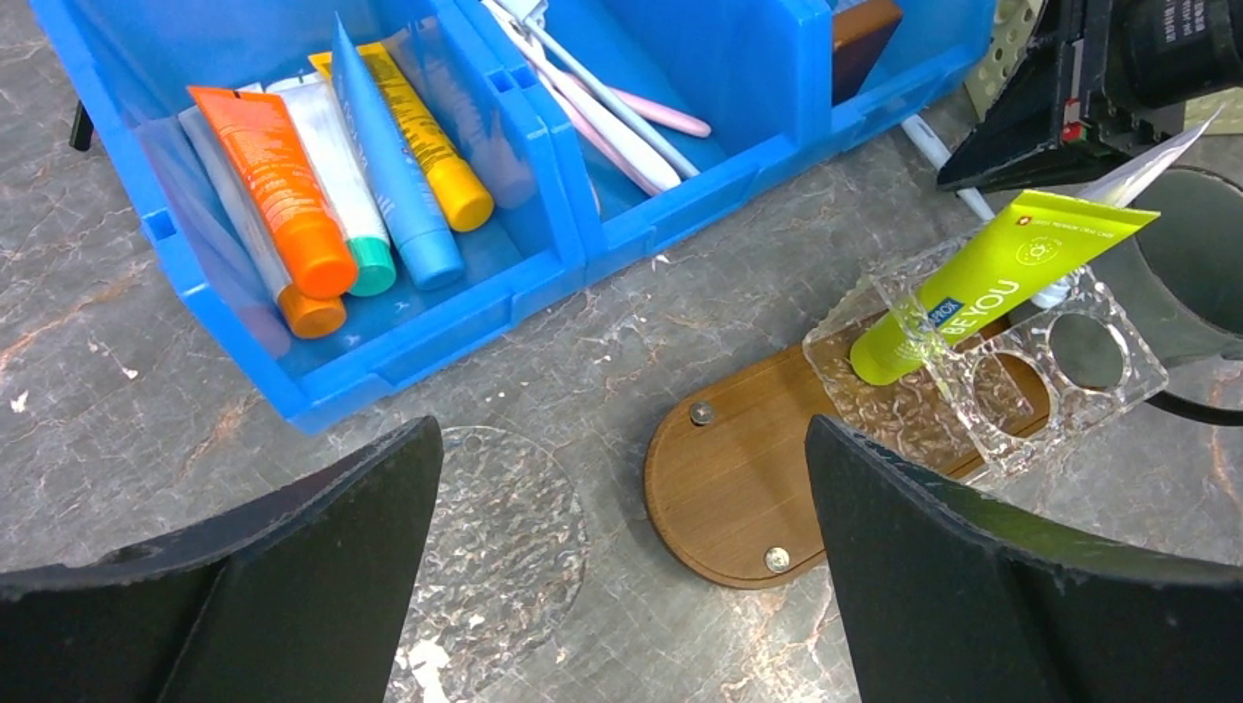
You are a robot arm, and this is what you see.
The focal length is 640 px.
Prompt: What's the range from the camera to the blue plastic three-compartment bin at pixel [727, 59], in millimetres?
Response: 362 mm

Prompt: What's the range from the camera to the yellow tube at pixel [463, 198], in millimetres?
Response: 338 mm

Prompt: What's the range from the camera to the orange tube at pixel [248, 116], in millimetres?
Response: 329 mm

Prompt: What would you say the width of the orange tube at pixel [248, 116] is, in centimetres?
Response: 3.3 cm

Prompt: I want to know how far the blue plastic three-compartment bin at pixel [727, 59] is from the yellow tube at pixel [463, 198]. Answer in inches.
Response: 6.7 in

